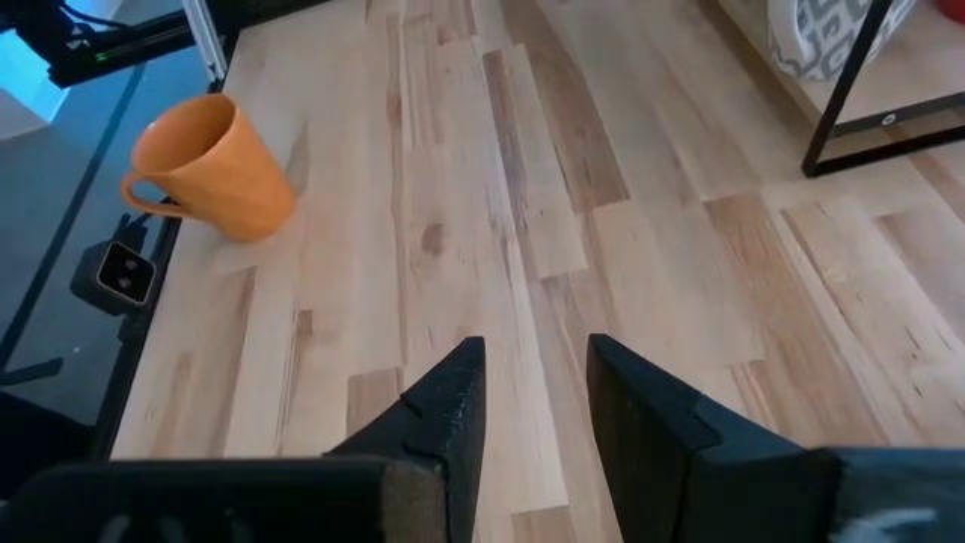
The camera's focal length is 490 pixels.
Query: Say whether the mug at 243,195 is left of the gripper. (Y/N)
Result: Y.
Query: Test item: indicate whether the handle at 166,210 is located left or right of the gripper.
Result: Left.
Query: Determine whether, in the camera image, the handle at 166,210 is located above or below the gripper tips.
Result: Above.
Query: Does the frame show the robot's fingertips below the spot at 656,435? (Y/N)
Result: N.
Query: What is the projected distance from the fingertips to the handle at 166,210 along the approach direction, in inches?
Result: 12.1 in.
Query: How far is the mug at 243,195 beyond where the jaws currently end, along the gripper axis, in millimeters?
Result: 287 mm.
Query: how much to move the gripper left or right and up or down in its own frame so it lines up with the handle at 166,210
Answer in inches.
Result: Left 11.3 in; down 1.6 in.
